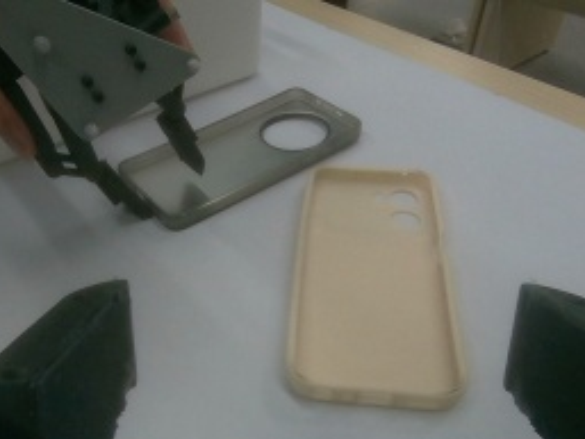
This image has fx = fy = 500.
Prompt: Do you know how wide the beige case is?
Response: approximately 3.3 inches

